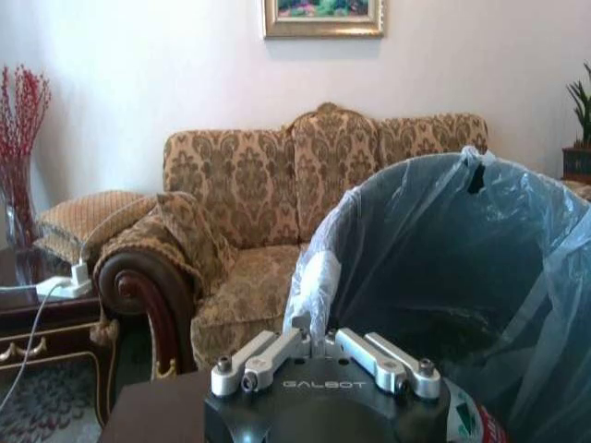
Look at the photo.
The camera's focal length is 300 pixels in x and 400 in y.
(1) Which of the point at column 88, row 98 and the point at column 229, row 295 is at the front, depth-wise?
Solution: The point at column 229, row 295, by the look of it.
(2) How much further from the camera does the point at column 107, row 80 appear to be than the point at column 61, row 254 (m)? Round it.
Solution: It's 0.3 m farther away.
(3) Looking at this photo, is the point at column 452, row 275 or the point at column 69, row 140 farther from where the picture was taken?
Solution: I think the point at column 69, row 140.
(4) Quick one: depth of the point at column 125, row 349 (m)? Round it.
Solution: Looks like 1.2 m.
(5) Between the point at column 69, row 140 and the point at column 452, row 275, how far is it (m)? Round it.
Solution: Looks like 2.2 m.
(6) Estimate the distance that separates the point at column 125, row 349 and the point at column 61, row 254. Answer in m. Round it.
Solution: They're about 0.6 m apart.
